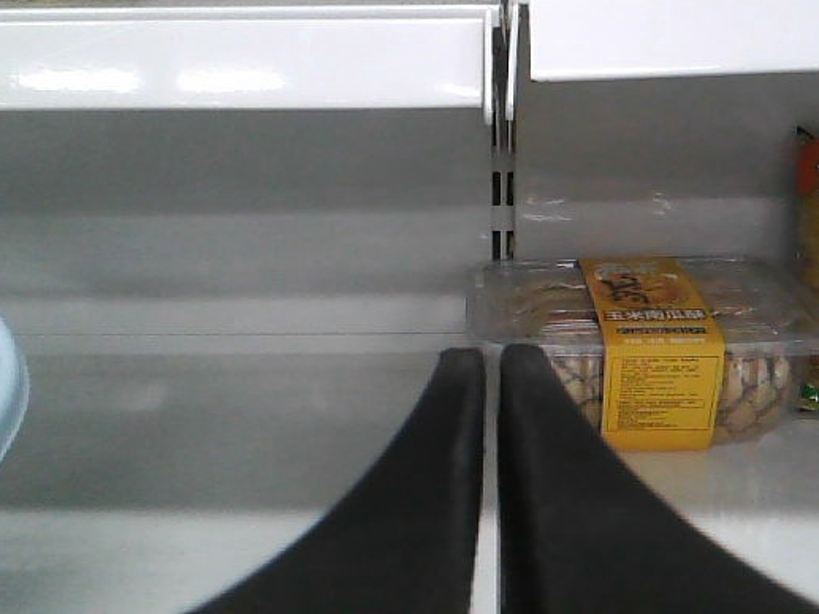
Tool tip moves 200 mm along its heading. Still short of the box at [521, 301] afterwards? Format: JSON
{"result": true}
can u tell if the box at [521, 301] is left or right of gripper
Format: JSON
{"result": "right"}
